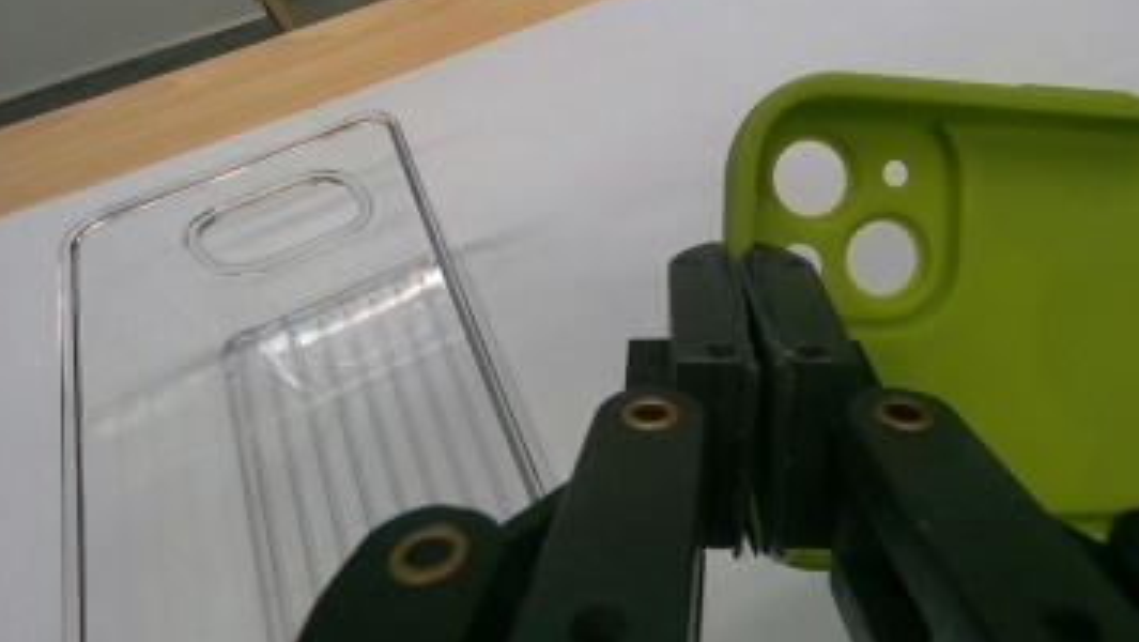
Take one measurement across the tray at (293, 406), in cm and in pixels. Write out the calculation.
Physical size ≈ 15.2 cm
Edges: (64, 475), (483, 321)
Apparent size = √((483 - 64)² + (475 - 321)²) = 446 px
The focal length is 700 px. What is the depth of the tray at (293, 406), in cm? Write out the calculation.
Depth = focal length · physical size / apparent size = 700 · 15.2 / 446 = 23.9 cm
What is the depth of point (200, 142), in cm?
35.7
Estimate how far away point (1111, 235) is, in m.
0.100
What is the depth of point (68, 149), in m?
0.360
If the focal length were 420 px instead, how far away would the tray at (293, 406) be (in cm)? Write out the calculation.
Depth = focal length · physical size / apparent size = 420 · 15.2 / 446 = 14.3 cm
